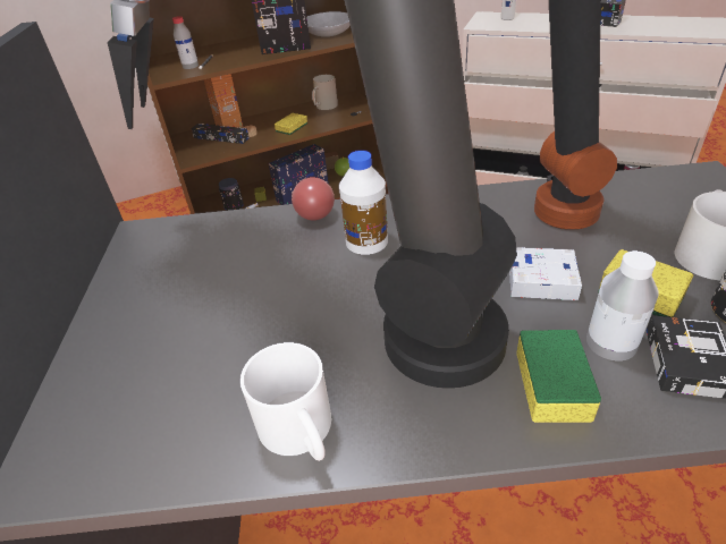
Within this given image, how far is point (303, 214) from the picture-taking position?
822mm

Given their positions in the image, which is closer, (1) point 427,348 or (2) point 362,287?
(1) point 427,348

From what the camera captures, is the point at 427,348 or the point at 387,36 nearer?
the point at 387,36

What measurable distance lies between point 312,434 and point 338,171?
1816mm

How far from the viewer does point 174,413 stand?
1.915 ft

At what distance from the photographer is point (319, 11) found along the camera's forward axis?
1.966m

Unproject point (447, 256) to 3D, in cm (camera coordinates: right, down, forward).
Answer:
(7.9, -1.4, 50.1)

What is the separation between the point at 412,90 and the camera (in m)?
0.418

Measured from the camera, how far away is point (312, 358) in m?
0.536

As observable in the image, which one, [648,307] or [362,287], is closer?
[648,307]

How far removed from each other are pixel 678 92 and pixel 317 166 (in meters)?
1.417

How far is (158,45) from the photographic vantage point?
181.3 cm

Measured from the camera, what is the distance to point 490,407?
56.0cm

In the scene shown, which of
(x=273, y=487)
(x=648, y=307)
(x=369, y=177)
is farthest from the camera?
(x=369, y=177)

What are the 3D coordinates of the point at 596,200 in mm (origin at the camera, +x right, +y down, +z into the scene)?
(340, -105, 776)

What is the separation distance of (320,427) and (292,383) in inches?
2.72

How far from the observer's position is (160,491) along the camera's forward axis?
0.515 metres

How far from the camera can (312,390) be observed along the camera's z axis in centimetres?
49.4

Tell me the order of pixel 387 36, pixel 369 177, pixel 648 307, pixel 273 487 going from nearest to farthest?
pixel 387 36, pixel 273 487, pixel 648 307, pixel 369 177

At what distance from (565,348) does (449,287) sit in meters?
0.168

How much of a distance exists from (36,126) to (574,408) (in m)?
0.714

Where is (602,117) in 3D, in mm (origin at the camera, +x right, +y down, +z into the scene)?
(885, -571, 1966)

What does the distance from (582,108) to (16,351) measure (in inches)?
28.75
